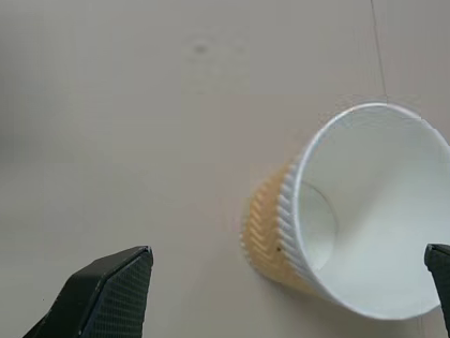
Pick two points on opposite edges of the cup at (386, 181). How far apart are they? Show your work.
Real size: about 7.9 cm
Edges: (318, 295), (423, 120)
Size in the image = sqrt((423 - 318)^2 + (295 - 120)^2) = 204 px
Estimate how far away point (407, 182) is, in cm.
18.5
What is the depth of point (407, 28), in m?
0.276
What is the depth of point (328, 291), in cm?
14.7
